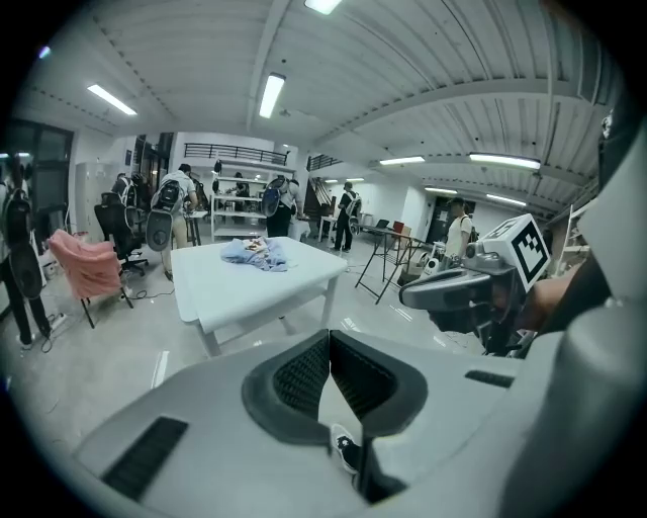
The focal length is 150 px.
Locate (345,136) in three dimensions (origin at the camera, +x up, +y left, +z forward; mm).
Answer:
(2714, -438, 2914)

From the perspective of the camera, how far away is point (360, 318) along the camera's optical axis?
1.565 metres

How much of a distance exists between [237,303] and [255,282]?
12.0 centimetres

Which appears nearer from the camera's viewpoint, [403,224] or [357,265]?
[357,265]

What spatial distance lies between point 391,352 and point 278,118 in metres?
4.054

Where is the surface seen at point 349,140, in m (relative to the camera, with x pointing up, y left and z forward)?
(2.749, -0.555, 3.085)

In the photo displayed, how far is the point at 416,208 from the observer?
16.726 feet

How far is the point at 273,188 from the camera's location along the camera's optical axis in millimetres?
2074

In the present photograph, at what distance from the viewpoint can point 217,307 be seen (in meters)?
0.352

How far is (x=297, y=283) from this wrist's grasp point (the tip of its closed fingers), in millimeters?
471

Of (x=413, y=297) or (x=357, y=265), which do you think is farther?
(x=357, y=265)

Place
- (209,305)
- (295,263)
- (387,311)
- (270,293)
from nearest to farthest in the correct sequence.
(209,305) → (270,293) → (295,263) → (387,311)

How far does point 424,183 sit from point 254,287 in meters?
6.302

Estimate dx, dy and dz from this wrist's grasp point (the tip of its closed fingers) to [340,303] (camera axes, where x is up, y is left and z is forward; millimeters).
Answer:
(-512, -163, 1661)

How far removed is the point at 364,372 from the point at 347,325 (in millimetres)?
1529

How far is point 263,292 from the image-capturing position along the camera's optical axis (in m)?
0.462

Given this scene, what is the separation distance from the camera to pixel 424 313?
5.698 feet

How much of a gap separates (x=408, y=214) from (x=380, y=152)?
2.582 metres

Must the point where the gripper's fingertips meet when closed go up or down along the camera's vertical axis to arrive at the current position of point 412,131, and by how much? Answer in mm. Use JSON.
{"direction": "up", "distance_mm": 2384}

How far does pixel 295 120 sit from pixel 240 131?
155.8cm

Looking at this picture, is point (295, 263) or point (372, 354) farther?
point (295, 263)

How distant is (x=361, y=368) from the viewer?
68mm

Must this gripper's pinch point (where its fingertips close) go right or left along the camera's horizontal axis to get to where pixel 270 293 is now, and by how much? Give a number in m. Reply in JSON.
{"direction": "left", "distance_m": 0.188}

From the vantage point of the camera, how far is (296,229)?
2.723 m

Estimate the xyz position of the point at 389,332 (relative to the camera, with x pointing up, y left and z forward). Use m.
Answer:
(-0.782, -0.651, 1.392)

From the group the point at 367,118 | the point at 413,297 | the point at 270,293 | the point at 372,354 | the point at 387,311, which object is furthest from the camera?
the point at 367,118

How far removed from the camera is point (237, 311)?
14.69 inches
